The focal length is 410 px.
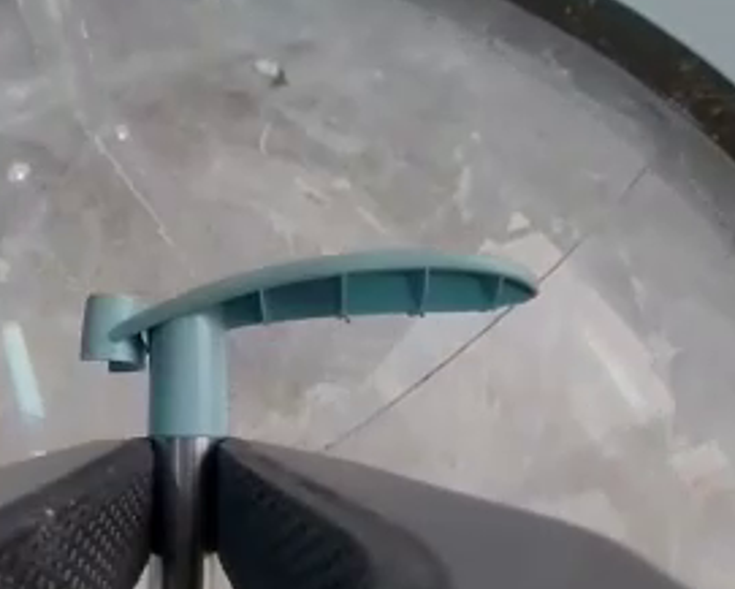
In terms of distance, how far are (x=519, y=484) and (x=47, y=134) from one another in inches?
18.61

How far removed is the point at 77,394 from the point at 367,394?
0.568 ft

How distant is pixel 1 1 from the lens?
42.1 cm

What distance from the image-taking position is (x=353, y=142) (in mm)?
382

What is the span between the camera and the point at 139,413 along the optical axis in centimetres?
20.7

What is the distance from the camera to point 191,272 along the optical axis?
262 mm

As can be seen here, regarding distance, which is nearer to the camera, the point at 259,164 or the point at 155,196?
the point at 155,196

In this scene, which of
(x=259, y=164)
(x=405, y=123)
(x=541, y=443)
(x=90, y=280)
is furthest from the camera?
(x=405, y=123)

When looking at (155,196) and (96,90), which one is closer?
(155,196)

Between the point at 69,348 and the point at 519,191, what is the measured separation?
402 mm

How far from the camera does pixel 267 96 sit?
1.285 feet

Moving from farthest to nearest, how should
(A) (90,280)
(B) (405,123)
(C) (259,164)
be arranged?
(B) (405,123) → (C) (259,164) → (A) (90,280)

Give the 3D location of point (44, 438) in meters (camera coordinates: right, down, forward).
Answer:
(-0.170, 0.090, 0.179)

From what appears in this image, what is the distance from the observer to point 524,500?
25.0 cm

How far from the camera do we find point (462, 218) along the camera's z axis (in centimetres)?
36.2

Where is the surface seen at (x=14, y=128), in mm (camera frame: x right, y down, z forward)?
(-337, -165, 280)

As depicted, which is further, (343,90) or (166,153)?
(343,90)

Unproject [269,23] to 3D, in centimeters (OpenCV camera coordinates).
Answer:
(-10.7, -37.5, 49.3)

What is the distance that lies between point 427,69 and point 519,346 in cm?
36.5

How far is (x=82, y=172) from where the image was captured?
0.28 metres

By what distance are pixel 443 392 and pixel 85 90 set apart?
1.456ft

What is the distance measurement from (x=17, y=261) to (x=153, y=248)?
10.6 cm

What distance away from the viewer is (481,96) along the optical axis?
494mm
